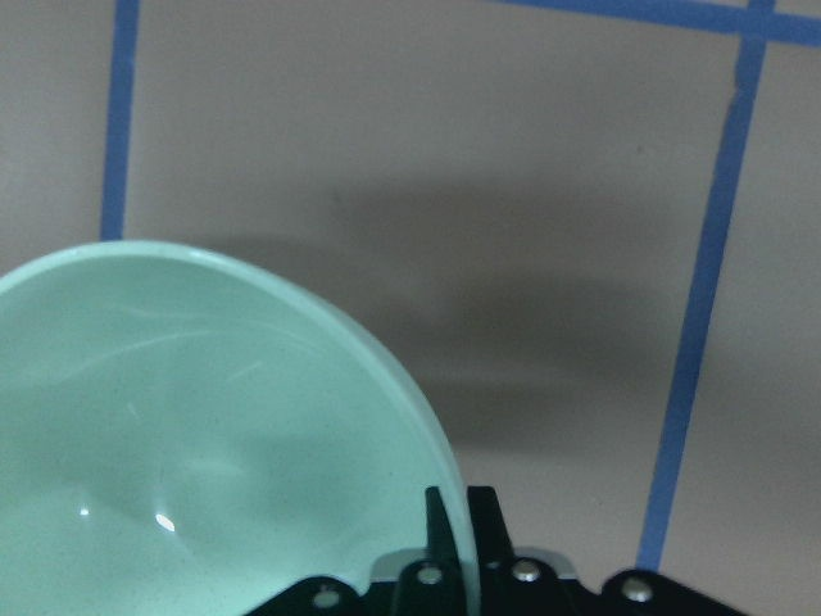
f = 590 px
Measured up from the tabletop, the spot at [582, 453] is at 0 mm.
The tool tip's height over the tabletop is 87 mm.
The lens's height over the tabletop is 240 mm.
